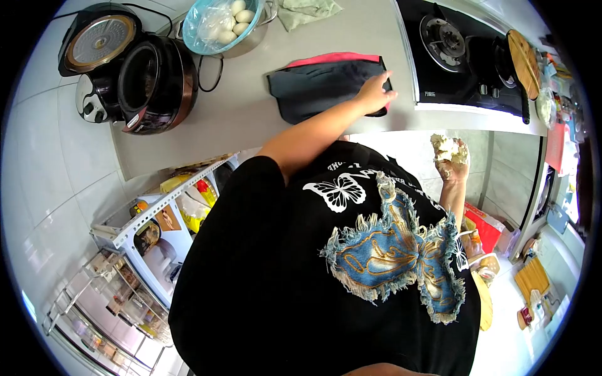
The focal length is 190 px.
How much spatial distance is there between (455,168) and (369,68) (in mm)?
378

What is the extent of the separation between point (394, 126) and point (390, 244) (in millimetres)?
529

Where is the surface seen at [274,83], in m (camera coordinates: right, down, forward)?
(-0.069, -0.303, 0.512)

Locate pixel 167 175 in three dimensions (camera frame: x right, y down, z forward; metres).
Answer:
(-0.781, -0.060, 0.961)

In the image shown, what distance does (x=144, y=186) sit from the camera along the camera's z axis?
75.0 centimetres

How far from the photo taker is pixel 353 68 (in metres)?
0.49

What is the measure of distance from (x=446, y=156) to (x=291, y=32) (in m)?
0.58

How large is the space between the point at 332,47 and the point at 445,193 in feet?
1.78

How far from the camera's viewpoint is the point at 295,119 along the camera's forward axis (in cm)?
56.7

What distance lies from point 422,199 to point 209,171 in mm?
1050

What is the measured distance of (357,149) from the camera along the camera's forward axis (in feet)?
1.10

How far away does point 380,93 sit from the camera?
355 mm

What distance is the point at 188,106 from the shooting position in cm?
50.4

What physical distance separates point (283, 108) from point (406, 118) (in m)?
0.40

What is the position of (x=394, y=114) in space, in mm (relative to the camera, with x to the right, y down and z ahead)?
(308, -228, 531)

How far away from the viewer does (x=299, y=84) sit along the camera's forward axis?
0.51 meters

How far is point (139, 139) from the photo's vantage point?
836mm

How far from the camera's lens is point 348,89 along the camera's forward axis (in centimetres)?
51.2
